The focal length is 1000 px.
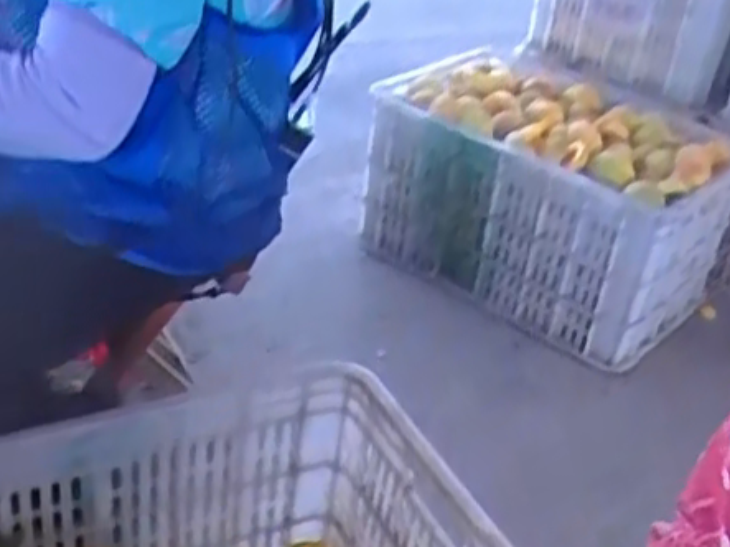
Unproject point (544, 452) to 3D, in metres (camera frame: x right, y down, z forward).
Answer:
(0.281, 0.279, 1.554)

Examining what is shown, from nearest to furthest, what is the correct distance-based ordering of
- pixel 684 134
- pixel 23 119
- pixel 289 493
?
pixel 23 119 → pixel 289 493 → pixel 684 134

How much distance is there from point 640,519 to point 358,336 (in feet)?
1.83

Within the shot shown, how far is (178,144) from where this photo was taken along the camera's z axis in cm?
97.0

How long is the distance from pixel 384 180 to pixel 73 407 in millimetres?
670

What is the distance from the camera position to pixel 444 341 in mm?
1585

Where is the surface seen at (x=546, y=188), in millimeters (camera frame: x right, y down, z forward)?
(261, -122, 1431)

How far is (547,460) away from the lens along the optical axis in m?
1.56

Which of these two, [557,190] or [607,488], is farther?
[607,488]

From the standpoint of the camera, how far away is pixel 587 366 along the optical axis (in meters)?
1.56

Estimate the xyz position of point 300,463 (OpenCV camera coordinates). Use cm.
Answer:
(-6.7, 20.0, 104.5)

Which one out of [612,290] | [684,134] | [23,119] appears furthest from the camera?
[684,134]

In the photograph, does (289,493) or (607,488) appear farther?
(607,488)

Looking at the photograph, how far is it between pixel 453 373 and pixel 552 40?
0.59m

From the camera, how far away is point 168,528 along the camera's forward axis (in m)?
0.99

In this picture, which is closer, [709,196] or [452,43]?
[709,196]

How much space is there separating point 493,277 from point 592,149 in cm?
25.6

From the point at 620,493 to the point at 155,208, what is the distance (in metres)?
0.98

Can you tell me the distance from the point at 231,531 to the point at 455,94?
807 mm

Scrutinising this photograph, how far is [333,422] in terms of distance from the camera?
3.294 feet

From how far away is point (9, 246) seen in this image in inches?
38.16

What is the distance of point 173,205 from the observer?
3.328ft

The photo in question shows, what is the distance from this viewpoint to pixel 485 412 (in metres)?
1.54
